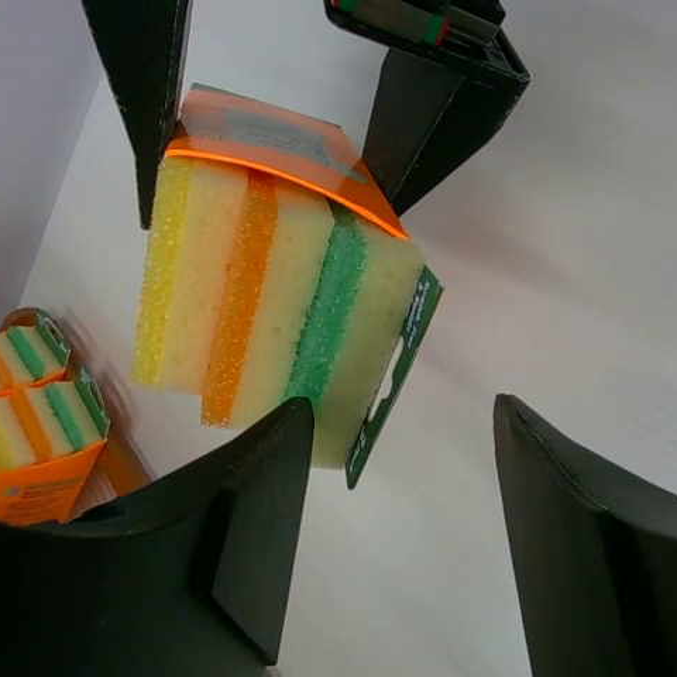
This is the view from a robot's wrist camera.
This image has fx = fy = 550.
the shelved orange packs at (17, 425) less than 92 cm from the end effector fingertips
(Y/N)
Y

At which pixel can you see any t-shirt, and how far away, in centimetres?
not in frame

